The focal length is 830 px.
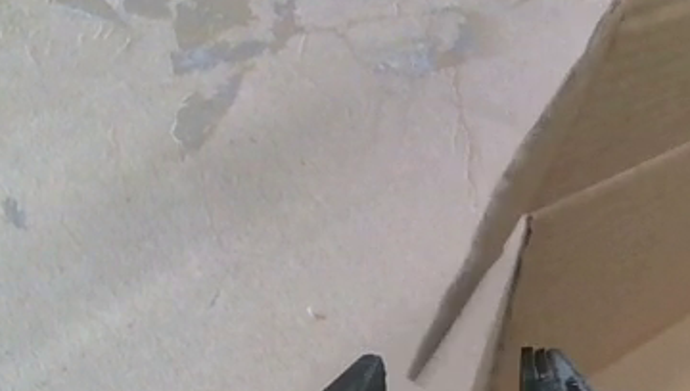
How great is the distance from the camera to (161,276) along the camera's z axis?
0.878 ft

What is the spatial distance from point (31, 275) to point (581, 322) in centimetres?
16.3

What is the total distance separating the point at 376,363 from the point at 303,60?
173 millimetres

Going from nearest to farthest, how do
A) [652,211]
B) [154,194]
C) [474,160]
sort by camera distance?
[652,211]
[154,194]
[474,160]

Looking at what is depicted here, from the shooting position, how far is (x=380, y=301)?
10.81 inches

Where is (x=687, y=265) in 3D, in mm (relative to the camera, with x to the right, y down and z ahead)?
(87, 18, 200)

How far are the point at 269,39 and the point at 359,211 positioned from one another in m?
0.07

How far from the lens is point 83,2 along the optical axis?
302 millimetres

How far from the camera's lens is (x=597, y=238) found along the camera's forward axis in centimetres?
14.4

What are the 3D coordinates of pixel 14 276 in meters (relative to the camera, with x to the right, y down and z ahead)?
(-0.094, 0.024, 0.262)

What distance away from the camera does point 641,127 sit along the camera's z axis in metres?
0.12

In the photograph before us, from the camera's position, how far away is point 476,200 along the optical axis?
295 millimetres

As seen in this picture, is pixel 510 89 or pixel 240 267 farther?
pixel 510 89

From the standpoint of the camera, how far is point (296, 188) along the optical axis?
0.29 metres

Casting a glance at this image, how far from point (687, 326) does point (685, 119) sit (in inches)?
7.22

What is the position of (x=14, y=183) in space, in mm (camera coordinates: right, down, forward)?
(-97, -3, 273)

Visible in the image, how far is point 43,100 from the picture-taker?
285mm

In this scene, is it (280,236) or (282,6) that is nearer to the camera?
(280,236)

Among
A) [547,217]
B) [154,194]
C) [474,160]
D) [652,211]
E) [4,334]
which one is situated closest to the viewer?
[547,217]

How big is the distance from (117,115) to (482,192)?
0.12m

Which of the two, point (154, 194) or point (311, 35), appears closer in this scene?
point (154, 194)

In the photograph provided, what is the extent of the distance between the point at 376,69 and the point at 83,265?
12.0 cm

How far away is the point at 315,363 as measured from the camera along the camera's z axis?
264mm
